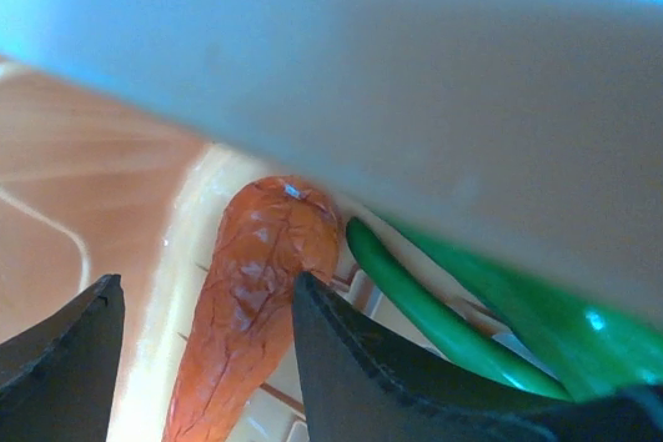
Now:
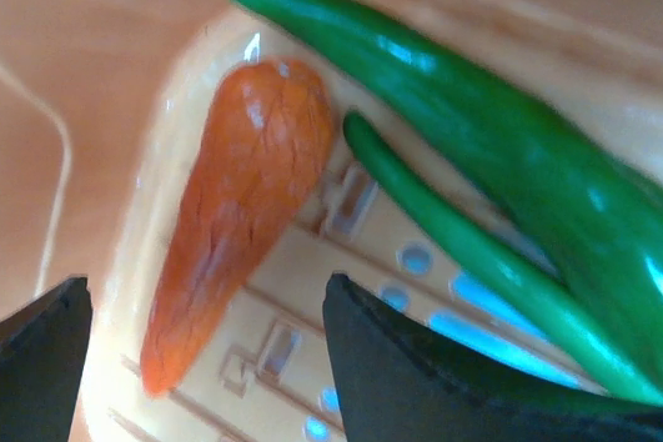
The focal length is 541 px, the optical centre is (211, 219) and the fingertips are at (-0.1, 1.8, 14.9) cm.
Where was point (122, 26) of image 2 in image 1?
[130, 150]
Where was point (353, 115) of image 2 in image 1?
[355, 221]
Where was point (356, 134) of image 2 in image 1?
[356, 236]
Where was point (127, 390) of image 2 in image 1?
out of view
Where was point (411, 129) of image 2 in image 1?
[410, 237]
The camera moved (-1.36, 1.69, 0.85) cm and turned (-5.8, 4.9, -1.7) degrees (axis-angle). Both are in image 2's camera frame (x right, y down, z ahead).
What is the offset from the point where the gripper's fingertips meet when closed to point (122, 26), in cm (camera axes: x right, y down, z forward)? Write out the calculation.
In image 1: (130, 150)
Lens distortion: small
With the camera's turn undone = (130, 150) rotated by (5.8, -4.9, 1.7) degrees = (83, 89)
Disparity in y = 89 - 26 = 63 px
Pixels from centre = 89 - 219 = -130 px
Depth = (focal length * move down - pixels from centre * move ahead) / disparity = (541 * 1.69 - (-130) * 0.85) / 63 = (914.29 - (-110.5)) / 63 = 1024.79 / 63 = 16.3 cm
Right of the camera = (x - centre x) * depth / focal length = (122 - 211) * 16.3 / 541 = -2.7 cm
Down from the camera = (y - centre y) * depth / focal length = (26 - 219) * 16.3 / 541 = -5.8 cm
Offset = (right, down, depth) - fingertips = (-2.7, -5.8, 16.3) - (-0.1, 1.8, 14.9) = (-2.6, -7.6, 1.4) cm
Would closing now pinch that exact spot? no
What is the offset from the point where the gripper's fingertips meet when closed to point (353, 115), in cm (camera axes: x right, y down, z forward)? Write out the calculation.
In image 1: (355, 221)
Lens distortion: small
With the camera's turn undone = (355, 221) rotated by (5.8, -4.9, 1.7) degrees = (308, 170)
Disparity in y = 170 - 115 = 55 px
Pixels from centre = 170 - 219 = -49 px
Depth = (focal length * move down - pixels from centre * move ahead) / disparity = (541 * 1.69 - (-49) * 0.85) / 55 = (914.29 - (-41.65)) / 55 = 955.94 / 55 = 17.4 cm
Right of the camera = (x - centre x) * depth / focal length = (353 - 211) * 17.4 / 541 = 4.6 cm
Down from the camera = (y - centre y) * depth / focal length = (115 - 219) * 17.4 / 541 = -3.3 cm
Offset = (right, down, depth) - fingertips = (4.6, -3.3, 17.4) - (-0.1, 1.8, 14.9) = (4.7, -5.1, 2.5) cm
Would closing now pinch that exact spot? no
